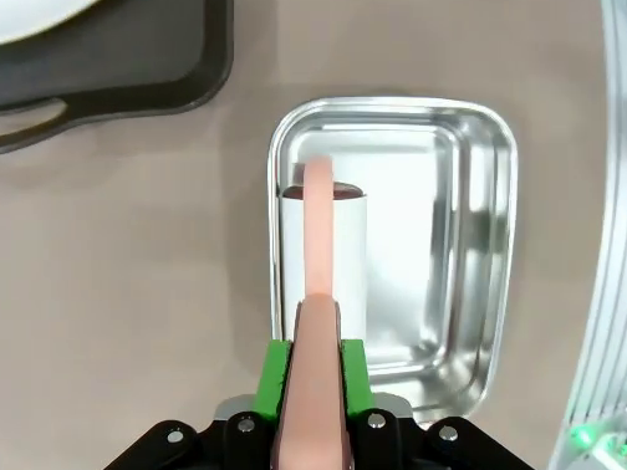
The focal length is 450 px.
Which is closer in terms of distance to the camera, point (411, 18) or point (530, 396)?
point (411, 18)

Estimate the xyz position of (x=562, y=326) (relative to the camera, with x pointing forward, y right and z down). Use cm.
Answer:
(30.7, 19.2, 6.9)

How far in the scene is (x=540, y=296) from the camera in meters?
0.299

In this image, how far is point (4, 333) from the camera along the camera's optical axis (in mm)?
264

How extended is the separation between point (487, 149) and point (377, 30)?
0.315ft

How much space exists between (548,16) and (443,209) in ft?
0.515

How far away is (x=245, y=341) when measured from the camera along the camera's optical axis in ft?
0.926

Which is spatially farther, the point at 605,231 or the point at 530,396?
the point at 605,231

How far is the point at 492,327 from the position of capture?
239mm

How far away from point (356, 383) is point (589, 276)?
0.266 metres

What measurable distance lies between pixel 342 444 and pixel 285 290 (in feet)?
0.389

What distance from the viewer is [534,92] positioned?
0.267 meters

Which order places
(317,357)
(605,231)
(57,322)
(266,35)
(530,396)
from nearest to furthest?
(317,357)
(266,35)
(57,322)
(530,396)
(605,231)

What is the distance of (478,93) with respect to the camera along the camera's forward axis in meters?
0.264

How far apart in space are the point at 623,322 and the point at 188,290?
538 mm

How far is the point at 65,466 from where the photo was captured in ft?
0.953

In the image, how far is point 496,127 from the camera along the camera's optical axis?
8.39 inches

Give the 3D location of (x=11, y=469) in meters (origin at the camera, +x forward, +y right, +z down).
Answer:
(0.287, -0.258, 0.199)

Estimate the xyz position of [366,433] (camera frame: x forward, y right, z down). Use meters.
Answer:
(0.099, 0.013, 0.047)

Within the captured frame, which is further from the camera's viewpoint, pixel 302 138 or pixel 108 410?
pixel 108 410

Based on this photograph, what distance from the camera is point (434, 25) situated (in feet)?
0.828

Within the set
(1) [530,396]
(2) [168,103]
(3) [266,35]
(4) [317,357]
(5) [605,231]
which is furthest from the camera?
(5) [605,231]

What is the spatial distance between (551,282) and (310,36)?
23.6 centimetres
